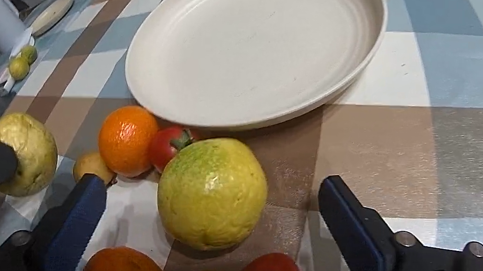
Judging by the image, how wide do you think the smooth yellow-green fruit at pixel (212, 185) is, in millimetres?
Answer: ~46 mm
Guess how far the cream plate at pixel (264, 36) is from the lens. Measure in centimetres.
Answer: ~21.0 cm
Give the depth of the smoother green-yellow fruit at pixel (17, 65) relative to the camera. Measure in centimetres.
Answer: ~59.0 cm
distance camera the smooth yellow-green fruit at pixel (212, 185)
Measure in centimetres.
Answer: ~10.7 cm
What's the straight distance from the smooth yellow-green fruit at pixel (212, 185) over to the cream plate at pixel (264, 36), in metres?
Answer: ~0.138 m
